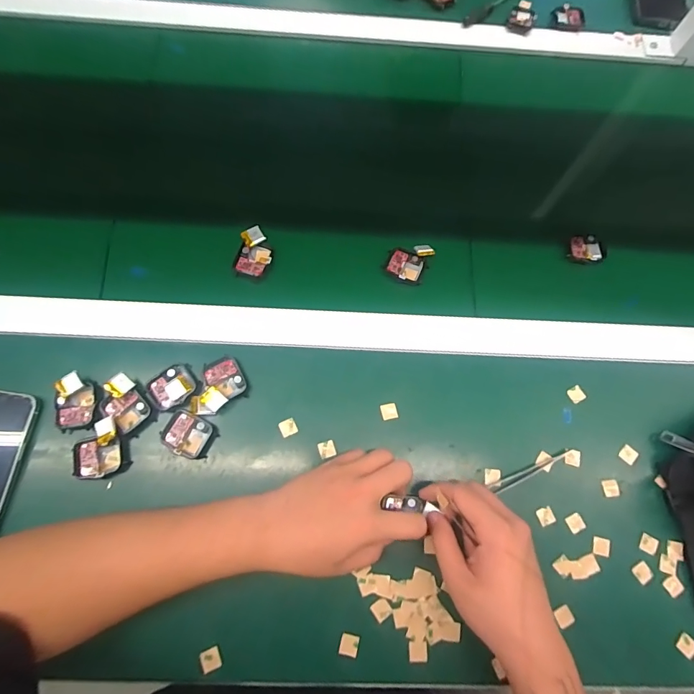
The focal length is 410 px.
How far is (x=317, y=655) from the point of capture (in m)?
0.359

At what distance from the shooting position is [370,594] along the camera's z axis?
1.219ft

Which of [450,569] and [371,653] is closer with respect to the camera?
[450,569]

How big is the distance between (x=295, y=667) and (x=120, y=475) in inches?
9.26

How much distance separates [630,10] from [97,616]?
98.9cm

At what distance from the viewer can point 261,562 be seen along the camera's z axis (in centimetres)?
31.8

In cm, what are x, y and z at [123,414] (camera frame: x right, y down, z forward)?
(-21.8, 6.6, 40.0)

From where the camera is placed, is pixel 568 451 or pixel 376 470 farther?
pixel 568 451

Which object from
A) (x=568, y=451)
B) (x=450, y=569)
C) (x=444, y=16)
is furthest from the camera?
(x=444, y=16)

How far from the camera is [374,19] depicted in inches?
23.35

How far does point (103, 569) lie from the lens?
0.316 meters

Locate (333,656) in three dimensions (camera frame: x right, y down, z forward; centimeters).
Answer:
(-1.2, 27.0, 35.8)

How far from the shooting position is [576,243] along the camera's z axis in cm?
47.9

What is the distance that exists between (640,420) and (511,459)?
15.0cm

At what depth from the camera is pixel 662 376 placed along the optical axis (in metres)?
0.443

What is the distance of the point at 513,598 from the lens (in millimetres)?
306

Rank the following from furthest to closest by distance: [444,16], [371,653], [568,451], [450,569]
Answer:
1. [444,16]
2. [568,451]
3. [371,653]
4. [450,569]

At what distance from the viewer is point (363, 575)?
0.375 meters

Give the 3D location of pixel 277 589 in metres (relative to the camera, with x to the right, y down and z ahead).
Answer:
(-0.064, 0.224, 0.379)

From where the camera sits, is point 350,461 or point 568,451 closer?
point 350,461

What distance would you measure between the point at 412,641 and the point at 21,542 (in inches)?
13.03

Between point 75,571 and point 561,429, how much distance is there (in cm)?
44.9

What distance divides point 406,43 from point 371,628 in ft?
2.347
